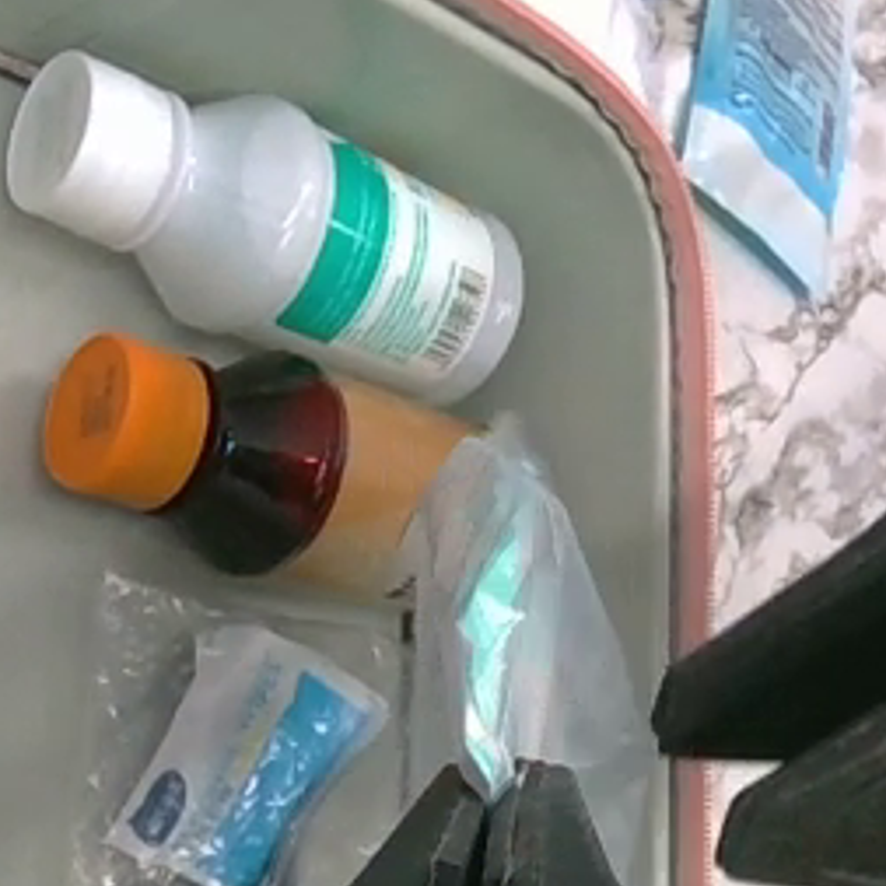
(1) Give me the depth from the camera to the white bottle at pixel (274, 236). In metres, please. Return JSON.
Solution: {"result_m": 0.25}
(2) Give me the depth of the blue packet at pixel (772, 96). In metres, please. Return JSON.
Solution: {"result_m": 0.46}
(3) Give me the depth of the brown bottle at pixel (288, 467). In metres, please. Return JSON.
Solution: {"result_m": 0.25}
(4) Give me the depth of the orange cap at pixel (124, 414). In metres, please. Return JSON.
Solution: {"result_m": 0.23}
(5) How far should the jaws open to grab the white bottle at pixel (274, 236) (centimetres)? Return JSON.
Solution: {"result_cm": 4}
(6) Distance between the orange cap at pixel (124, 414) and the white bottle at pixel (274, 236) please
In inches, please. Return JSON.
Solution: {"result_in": 2}
